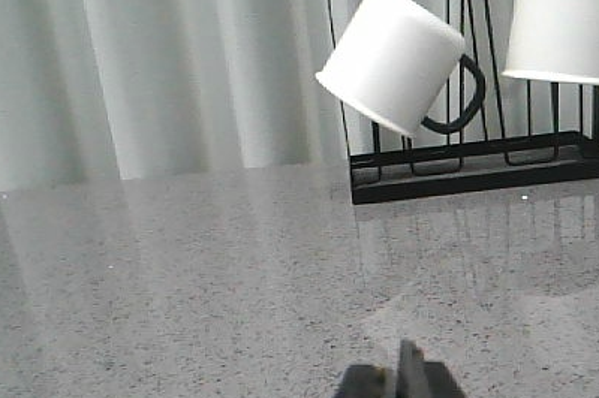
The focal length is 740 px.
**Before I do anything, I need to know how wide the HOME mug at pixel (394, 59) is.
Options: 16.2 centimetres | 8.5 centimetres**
8.5 centimetres

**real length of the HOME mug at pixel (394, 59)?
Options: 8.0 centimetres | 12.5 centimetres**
12.5 centimetres

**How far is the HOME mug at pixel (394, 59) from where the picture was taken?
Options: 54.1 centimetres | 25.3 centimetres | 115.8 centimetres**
54.1 centimetres

